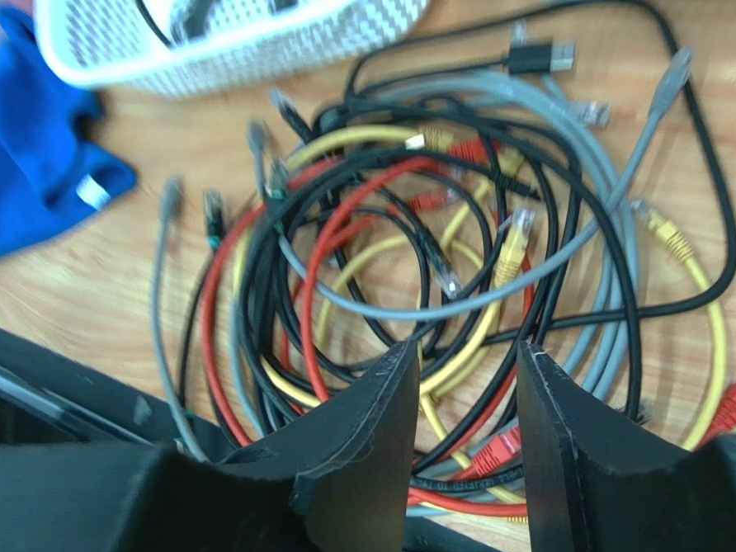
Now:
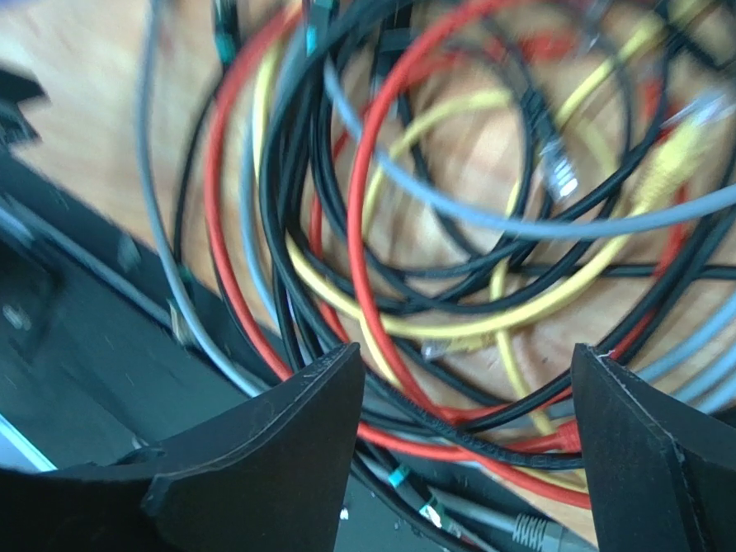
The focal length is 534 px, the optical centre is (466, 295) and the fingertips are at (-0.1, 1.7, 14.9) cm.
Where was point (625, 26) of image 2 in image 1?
[474, 182]
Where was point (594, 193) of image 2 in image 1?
[472, 282]
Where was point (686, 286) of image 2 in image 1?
[543, 336]
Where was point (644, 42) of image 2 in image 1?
[487, 189]
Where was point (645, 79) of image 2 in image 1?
[492, 211]
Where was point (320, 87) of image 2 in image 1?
[277, 251]
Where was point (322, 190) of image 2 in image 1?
[286, 323]
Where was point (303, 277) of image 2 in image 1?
[277, 387]
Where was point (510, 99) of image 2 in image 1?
[408, 236]
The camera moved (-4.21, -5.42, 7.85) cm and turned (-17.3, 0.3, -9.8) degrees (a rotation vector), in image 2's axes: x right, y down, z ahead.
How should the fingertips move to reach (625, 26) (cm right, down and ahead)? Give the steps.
Same point in image 1: (474, 182)
Lens distortion: small
Corrected for the turn = (474, 182) rotated by (17.3, -0.3, 9.8) degrees = (508, 0)
Disparity in x = 508 - 625 = -117 px
Pixels from centre = 508 - 466 = 42 px
Depth = (focal length × move right - pixels from centre × move ahead) / disparity = (534 × (-4.21) - 42 × 7.85) / (-117) = (-2248.14 - 329.7) / (-117) = -2577.84 / (-117) = 22.0 cm
Right of the camera = (x - centre x) × depth / focal length = (625 - 466) × 22.0 / 534 = 6.6 cm
Down from the camera = (y - centre y) × depth / focal length = (26 - 295) × 22.0 / 534 = -11.1 cm
Offset = (right, down, depth) - fingertips = (6.6, -11.1, 22.0) - (-0.1, 1.7, 14.9) = (6.7, -12.8, 7.1) cm
Between the fingers? no
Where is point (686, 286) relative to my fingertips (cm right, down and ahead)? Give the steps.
Same point in image 1: (543, 336)
Lens distortion: small
Corrected for the turn = (543, 336) rotated by (17.3, -0.3, 9.8) degrees = (547, 186)
Disparity in x = 547 - 686 = -139 px
Pixels from centre = 547 - 466 = 81 px
Depth = (focal length × move right - pixels from centre × move ahead) / disparity = (534 × (-4.21) - 81 × 7.85) / (-139) = (-2248.14 - 635.85) / (-139) = -2883.99 / (-139) = 20.7 cm
Right of the camera = (x - centre x) × depth / focal length = (686 - 466) × 20.7 / 534 = 8.5 cm
Down from the camera = (y - centre y) × depth / focal length = (286 - 295) × 20.7 / 534 = -0.3 cm
Offset = (right, down, depth) - fingertips = (8.5, -0.3, 20.7) - (-0.1, 1.7, 14.9) = (8.6, -2.0, 5.8) cm
Between the fingers? no
